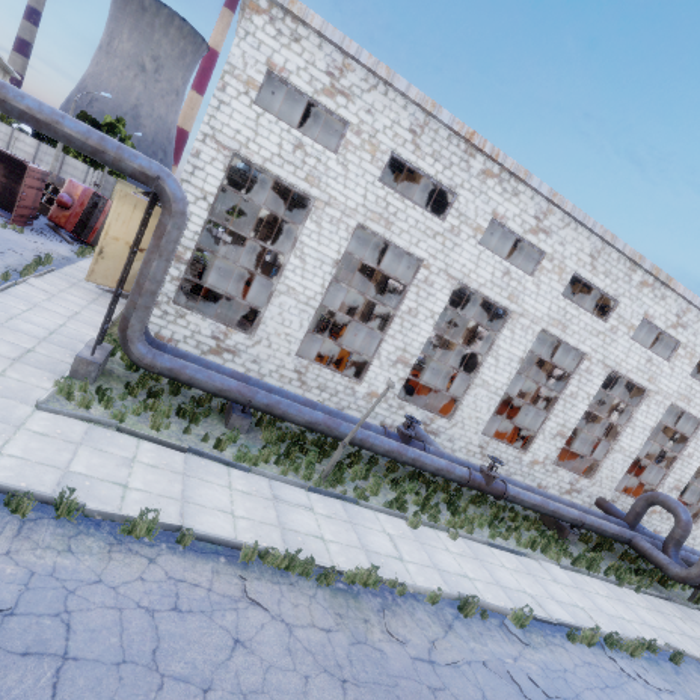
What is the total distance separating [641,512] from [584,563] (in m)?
6.14

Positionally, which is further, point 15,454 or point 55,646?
point 15,454

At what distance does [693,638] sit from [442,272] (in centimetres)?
1453

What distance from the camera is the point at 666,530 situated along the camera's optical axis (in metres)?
25.9

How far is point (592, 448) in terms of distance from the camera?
4254 centimetres

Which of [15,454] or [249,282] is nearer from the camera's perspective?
[15,454]

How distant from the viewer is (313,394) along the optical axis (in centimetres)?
1818

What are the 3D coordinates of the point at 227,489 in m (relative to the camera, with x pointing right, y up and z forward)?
(-2.58, -2.95, 9.88)

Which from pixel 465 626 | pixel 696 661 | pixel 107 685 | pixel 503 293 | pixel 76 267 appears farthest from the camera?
pixel 76 267

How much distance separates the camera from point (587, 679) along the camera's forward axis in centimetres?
927

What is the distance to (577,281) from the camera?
29.3m

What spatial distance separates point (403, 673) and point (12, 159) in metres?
31.7

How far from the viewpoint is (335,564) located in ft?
29.7

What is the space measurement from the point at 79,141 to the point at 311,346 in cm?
1205

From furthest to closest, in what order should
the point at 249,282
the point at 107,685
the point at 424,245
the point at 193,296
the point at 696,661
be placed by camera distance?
the point at 249,282 > the point at 193,296 > the point at 424,245 > the point at 696,661 > the point at 107,685

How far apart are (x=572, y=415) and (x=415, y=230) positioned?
11491 mm

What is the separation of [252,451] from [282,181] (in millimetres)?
8936

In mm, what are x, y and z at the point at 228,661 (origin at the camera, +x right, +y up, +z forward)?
(-1547, -3966, 5778)

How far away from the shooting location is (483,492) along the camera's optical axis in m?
16.1

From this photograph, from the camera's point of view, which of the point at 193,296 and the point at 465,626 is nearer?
the point at 465,626

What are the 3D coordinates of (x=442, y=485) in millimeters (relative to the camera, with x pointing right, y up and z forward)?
(3226, -4746, 16458)

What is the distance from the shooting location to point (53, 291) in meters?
17.5

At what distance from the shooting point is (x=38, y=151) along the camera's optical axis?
5965 centimetres
